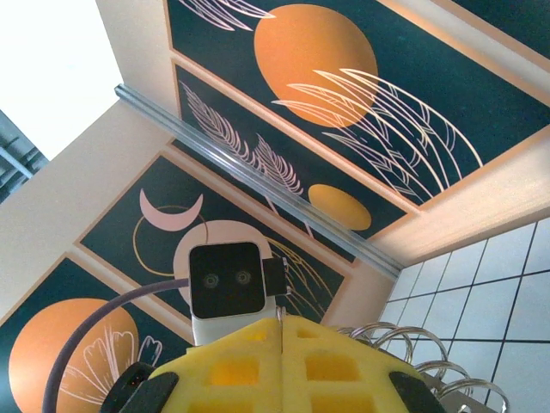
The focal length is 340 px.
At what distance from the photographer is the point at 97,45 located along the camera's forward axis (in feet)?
6.011

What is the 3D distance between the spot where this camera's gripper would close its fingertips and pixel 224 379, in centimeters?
2.5

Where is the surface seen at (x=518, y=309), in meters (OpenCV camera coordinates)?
(0.323, 0.131, 0.444)

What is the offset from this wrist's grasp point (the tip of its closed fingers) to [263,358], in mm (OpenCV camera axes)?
(-4, -4, -25)

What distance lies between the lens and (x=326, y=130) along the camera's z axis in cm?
65.7

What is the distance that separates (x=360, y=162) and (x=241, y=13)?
0.342 metres

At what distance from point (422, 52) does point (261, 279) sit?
393 millimetres

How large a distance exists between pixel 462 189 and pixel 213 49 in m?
0.523

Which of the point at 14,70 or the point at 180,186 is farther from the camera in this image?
the point at 14,70

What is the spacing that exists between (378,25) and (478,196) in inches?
13.14

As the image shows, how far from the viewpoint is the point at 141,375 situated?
0.767 ft

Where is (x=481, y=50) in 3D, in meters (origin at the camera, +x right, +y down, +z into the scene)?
(0.243, -0.187, 0.394)

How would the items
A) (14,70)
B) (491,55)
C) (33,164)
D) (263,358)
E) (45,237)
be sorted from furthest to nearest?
(33,164) → (14,70) → (45,237) → (491,55) → (263,358)

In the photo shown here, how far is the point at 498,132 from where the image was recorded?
462 millimetres

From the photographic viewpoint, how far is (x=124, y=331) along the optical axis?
779 mm

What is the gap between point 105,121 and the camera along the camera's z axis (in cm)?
94.3

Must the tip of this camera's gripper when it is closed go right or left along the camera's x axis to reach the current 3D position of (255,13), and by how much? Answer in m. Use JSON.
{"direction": "left", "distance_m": 0.032}

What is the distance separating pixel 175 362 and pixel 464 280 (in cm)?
64.4

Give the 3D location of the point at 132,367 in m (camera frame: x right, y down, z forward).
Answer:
(-0.099, 0.110, 0.234)

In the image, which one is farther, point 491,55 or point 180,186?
point 180,186

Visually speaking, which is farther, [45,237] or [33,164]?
[33,164]

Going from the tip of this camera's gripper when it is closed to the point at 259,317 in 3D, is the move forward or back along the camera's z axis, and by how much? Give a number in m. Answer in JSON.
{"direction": "forward", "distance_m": 0.098}

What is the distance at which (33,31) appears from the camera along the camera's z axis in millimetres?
1707

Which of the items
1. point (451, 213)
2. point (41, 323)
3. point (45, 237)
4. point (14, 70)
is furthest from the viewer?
point (14, 70)

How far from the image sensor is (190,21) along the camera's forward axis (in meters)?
0.619

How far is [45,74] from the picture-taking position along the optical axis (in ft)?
6.333

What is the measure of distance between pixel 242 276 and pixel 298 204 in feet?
2.465
